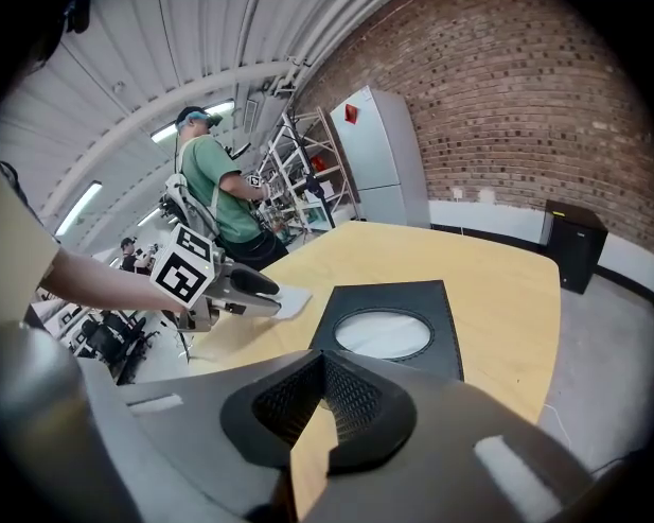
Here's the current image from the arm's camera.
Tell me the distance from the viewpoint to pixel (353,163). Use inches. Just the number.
57.0
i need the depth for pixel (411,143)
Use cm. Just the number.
121.5
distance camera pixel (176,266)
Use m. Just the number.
0.142
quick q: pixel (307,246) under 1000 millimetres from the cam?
Yes
